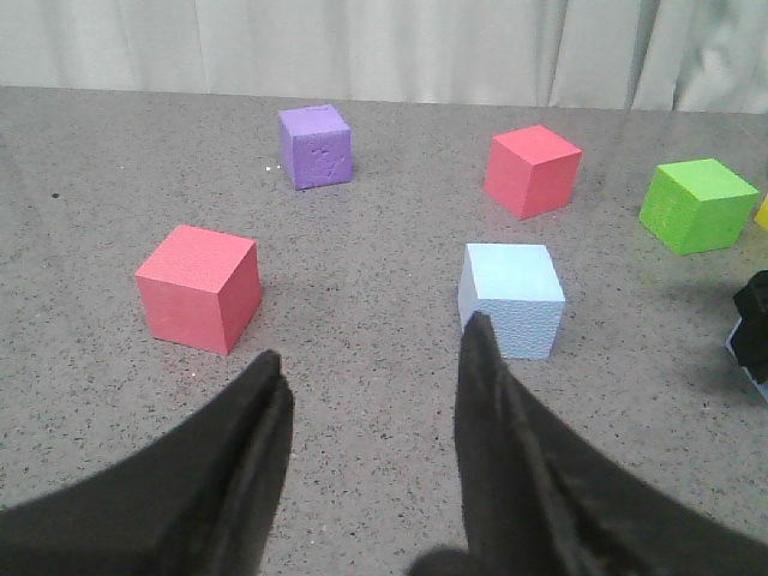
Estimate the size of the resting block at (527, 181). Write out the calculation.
Physical size ≈ 9.5 cm
Edges: (518, 217), (542, 127)
Size in pixels = √((542 - 518)² + (217 - 127)²) = 93 px
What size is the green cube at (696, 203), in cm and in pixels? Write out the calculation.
Physical size ≈ 9.1 cm
Edges: (672, 250), (718, 162)
Size in pixels = √((718 - 672)² + (250 - 162)²) = 99 px
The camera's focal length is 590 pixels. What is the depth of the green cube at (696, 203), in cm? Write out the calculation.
Distance = focal length · physical size / size in pixels = 590 · 9.1 / 99 = 54.2 cm
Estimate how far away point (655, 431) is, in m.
0.39
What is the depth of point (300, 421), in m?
0.38
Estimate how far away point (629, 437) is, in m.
0.38
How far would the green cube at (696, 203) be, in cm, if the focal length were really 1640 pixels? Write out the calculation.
Distance = focal length · physical size / size in pixels = 1640 · 9.1 / 99 = 150.7 cm
